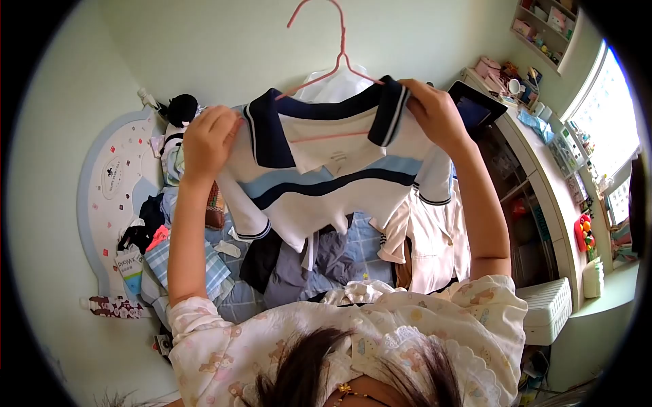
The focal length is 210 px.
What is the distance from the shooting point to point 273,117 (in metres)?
0.245

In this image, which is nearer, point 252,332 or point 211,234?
point 252,332

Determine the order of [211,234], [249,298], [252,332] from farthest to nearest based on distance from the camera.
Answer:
[211,234], [249,298], [252,332]

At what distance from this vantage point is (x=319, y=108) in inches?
12.69

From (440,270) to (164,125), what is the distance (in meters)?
2.092

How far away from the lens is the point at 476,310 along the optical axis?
198 millimetres

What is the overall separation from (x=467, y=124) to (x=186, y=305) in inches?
84.17

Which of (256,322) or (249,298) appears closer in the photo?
(256,322)

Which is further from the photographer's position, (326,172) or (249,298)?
(249,298)

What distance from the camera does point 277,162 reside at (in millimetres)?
285

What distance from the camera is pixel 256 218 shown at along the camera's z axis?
0.448 m

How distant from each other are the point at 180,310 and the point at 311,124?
355 mm

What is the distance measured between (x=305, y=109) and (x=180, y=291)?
1.193ft

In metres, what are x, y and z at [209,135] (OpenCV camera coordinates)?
(-0.150, -0.090, 0.228)

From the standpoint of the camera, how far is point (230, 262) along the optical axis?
3.262 ft

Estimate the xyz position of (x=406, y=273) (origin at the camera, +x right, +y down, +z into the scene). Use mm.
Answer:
(381, 320, 895)

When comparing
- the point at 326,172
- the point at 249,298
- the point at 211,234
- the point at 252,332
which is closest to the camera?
the point at 252,332

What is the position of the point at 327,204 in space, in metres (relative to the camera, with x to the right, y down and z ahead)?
(0.006, -0.003, 1.005)

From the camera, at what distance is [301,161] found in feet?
0.996

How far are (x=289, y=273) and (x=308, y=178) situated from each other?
2.086 feet

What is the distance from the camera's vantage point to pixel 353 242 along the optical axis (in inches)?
40.06

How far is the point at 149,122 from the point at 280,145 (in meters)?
1.676

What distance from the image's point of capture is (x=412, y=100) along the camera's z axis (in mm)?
248
